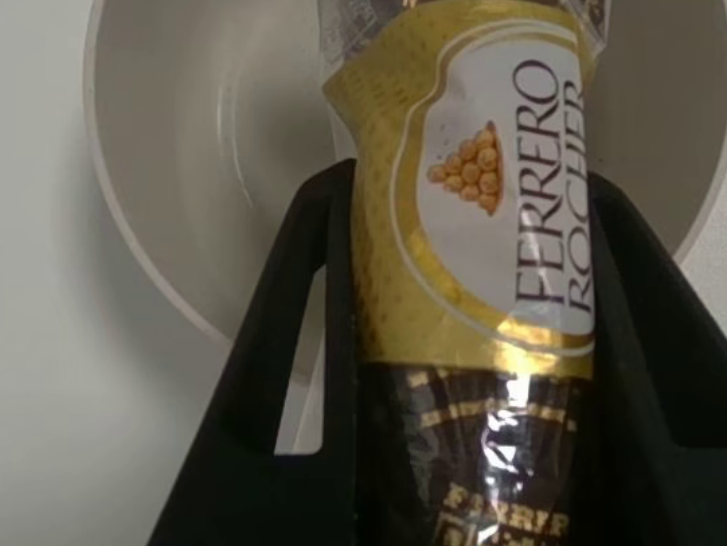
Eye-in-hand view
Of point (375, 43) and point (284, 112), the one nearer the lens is point (375, 43).
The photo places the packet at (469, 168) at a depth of 89mm.
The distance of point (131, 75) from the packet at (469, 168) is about 105mm.
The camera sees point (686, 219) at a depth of 149mm.
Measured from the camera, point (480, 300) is 86mm away.
